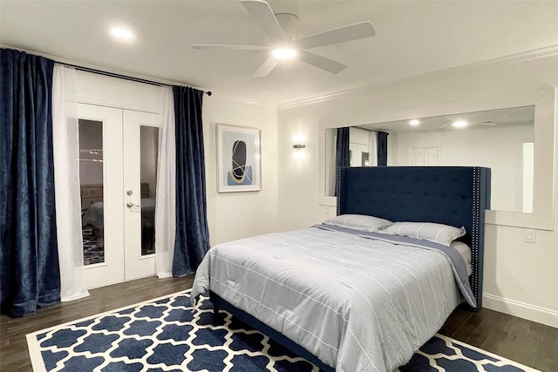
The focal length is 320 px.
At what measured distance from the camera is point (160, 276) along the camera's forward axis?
4086 mm

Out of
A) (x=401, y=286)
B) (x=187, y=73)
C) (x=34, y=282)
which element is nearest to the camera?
(x=401, y=286)

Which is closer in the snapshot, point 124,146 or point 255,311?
point 255,311

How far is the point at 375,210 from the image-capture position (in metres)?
4.16

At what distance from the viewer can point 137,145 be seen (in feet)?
13.0

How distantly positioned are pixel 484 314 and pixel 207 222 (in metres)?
3.51

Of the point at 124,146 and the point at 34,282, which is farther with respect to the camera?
the point at 124,146

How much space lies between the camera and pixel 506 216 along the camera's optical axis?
3.14 meters

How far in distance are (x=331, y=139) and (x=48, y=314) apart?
3957 millimetres

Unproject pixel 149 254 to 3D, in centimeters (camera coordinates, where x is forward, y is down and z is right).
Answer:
(414, 91, -170)

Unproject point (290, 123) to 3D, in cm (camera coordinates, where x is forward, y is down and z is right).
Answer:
(528, -105, 20)

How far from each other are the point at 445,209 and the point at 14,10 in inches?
168

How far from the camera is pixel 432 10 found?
226cm

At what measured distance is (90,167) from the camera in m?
3.64

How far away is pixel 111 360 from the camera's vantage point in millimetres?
2316

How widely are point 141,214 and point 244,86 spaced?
7.14 feet

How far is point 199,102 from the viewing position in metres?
4.38

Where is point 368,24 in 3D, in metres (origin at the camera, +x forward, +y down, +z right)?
(1.89, -0.97, 0.54)

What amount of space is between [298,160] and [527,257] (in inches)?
126

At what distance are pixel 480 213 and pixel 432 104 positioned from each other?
4.33ft

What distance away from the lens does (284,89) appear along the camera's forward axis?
4422 millimetres

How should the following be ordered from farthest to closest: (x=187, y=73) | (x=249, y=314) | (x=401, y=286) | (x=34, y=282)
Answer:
(x=187, y=73), (x=34, y=282), (x=249, y=314), (x=401, y=286)
